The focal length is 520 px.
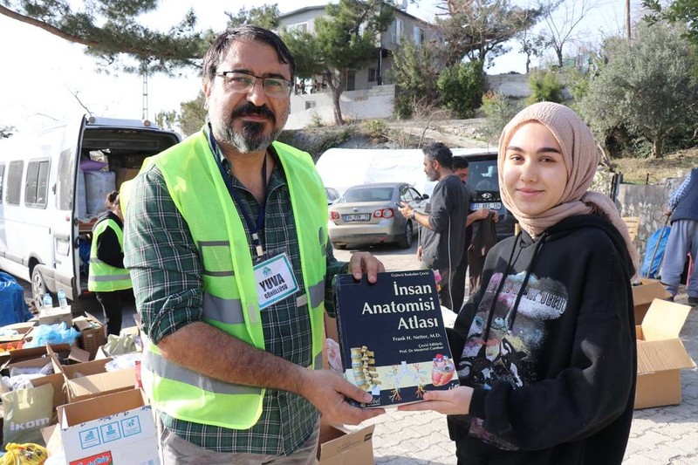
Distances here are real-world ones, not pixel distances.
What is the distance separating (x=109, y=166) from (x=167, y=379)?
8.00 metres

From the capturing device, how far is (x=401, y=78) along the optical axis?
36250 millimetres

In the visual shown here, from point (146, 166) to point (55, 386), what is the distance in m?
3.20

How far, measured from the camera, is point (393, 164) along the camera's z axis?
1844 cm

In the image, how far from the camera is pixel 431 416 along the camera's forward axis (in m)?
4.31

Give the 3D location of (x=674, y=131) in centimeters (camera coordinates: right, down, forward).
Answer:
(1253, -389, 2017)

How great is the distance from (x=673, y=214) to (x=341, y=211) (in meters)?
7.01

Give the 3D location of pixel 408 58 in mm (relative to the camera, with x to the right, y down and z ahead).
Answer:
(4092, -11947, 35906)

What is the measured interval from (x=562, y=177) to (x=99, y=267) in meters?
4.91

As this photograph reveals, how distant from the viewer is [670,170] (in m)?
18.2

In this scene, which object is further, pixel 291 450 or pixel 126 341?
pixel 126 341

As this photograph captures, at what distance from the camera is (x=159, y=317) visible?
59.6 inches

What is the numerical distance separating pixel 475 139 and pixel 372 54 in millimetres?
14292

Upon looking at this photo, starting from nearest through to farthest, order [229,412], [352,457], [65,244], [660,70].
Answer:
[229,412] → [352,457] → [65,244] → [660,70]

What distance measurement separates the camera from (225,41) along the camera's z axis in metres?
1.81

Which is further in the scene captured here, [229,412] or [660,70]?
[660,70]

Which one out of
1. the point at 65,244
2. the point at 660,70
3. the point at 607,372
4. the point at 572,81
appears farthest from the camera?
the point at 572,81

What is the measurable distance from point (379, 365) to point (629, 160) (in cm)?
2217

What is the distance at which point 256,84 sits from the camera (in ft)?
5.83

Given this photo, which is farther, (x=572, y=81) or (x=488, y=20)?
(x=488, y=20)

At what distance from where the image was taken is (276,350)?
174 centimetres

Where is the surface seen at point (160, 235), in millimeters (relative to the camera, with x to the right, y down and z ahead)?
(-560, 8, 1562)

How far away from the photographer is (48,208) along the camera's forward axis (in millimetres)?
6945
